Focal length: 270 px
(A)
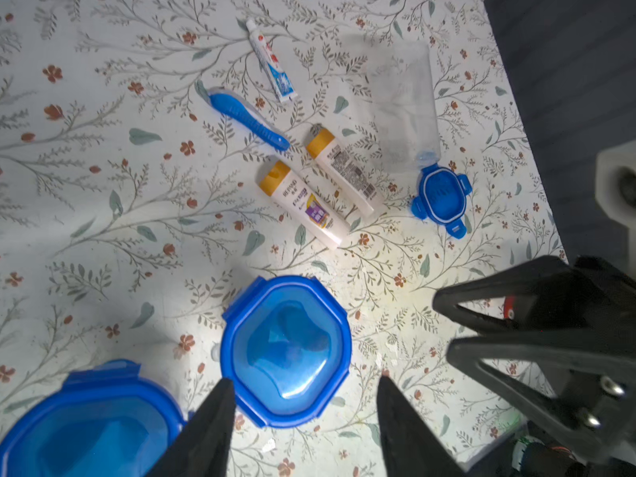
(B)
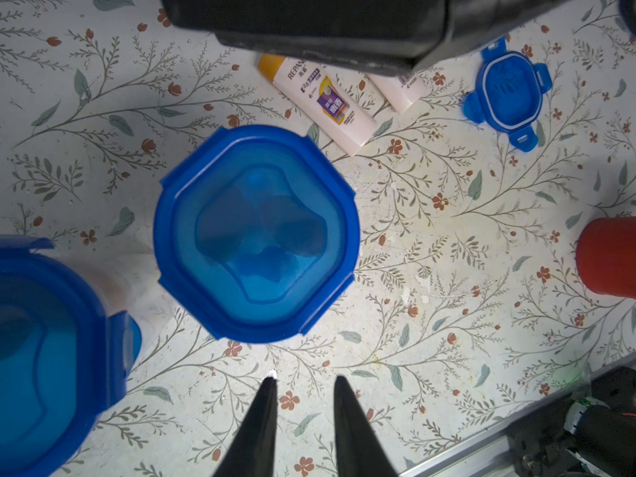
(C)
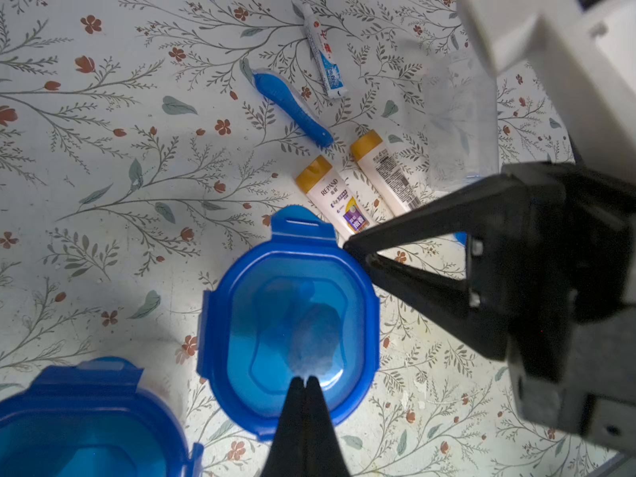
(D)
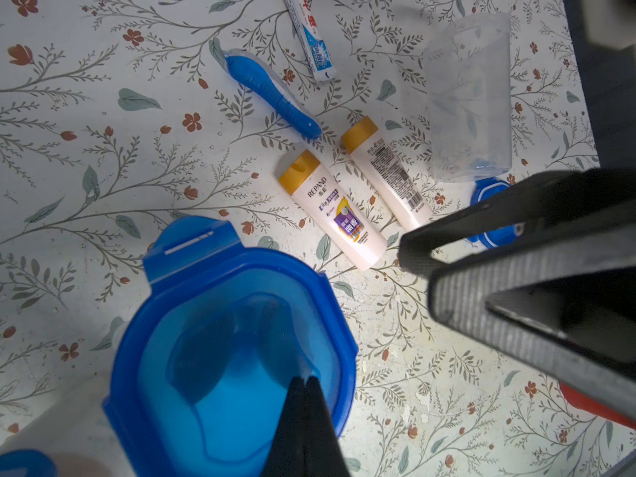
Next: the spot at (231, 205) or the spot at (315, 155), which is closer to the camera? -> Should be the spot at (231, 205).
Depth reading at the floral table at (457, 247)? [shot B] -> Close to 308 mm.
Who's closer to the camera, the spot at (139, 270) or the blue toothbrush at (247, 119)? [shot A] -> The spot at (139, 270) sits closer.
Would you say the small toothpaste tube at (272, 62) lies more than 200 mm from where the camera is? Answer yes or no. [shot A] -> yes
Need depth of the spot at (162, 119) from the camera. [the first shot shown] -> The camera is 289 mm from the spot at (162, 119).
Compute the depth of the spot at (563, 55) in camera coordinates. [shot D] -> Roughly 451 mm.
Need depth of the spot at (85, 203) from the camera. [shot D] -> Estimated at 194 mm.
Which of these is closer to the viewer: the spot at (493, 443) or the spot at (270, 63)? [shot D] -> It looks like the spot at (270, 63) is nearer.
